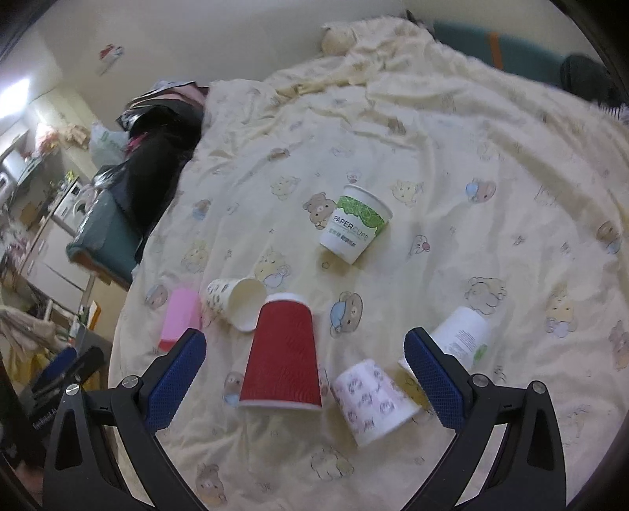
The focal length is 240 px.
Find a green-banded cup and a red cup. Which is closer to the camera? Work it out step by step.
Green-banded cup: pixel (356, 224), depth ~ 27.1 cm
Red cup: pixel (284, 359), depth ~ 21.4 cm
Comparison: 21.4 < 27.1
Answer: red cup
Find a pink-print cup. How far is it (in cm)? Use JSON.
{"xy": [371, 397], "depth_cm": 17.6}
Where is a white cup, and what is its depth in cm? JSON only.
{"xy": [458, 338], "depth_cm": 16.9}
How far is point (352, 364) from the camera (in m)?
0.243
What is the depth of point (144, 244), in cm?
51.7
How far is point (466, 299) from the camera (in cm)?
22.0
